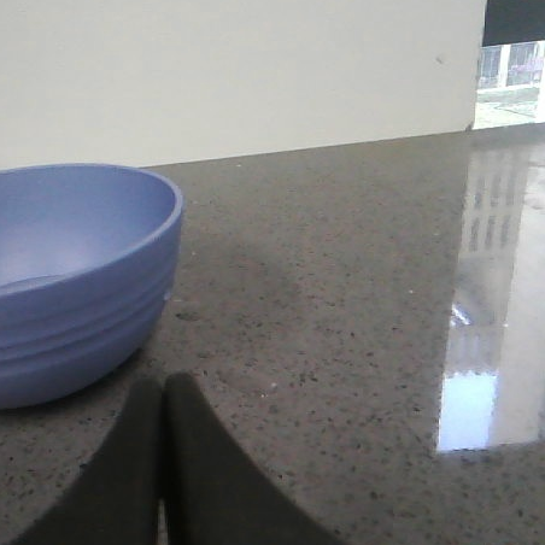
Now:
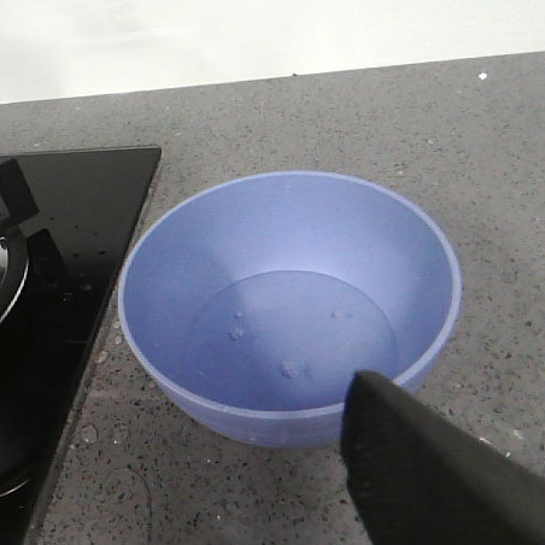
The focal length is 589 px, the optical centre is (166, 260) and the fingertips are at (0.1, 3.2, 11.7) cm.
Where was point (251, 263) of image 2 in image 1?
[0, 271]
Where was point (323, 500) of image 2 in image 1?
[60, 469]
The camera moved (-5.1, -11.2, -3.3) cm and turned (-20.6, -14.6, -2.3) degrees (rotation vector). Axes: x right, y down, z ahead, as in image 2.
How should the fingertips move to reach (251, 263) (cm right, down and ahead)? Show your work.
Same point in image 1: (0, 271)
Lens distortion: small
Without the rotation = (0, 271) rotated by (20.6, 14.6, 2.3) degrees = (155, 50)
Disparity in y = 50 − 263 = -213 px
Pixels from centre = 50 − 260 = -210 px
Depth = (focal length × move down − pixels from centre × move ahead) / disparity = (589 × (-11.2) − (-210) × (-3.3)) / (-213) = (-6596.8 − 693) / (-213) = -7289.8 / (-213) = 34.2 cm
Right of the camera = (x − centre x) × depth / focal length = (251 − 166) × 34.2 / 589 = 4.9 cm
Down from the camera = (y − centre y) × depth / focal length = (263 − 260) × 34.2 / 589 = 0.2 cm
From the fingertips = (right, down, depth) − fingertips = (4.9, 0.2, 34.2) − (0.1, 3.2, 11.7) = (4.8, -3.0, 22.5) cm
Would the fingertips close on that exact spot? no
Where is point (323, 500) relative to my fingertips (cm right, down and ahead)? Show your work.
Same point in image 1: (60, 469)
Lens distortion: small
Without the rotation = (60, 469) rotated by (20.6, 14.6, 2.3) degrees = (211, 246)
Disparity in y = 246 − 500 = -254 px
Pixels from centre = 246 − 260 = -14 px
Depth = (focal length × move down − pixels from centre × move ahead) / disparity = (589 × (-11.2) − (-14) × (-3.3)) / (-254) = (-6596.8 − 46.2) / (-254) = -6643 / (-254) = 26.2 cm
Right of the camera = (x − centre x) × depth / focal length = (323 − 166) × 26.2 / 589 = 7.0 cm
Down from the camera = (y − centre y) × depth / focal length = (500 − 260) × 26.2 / 589 = 10.7 cm
From the fingertips = (right, down, depth) − fingertips = (7.0, 10.7, 26.2) − (0.1, 3.2, 11.7) = (6.9, 7.5, 14.5) cm
Would the fingertips close on that exact spot? no
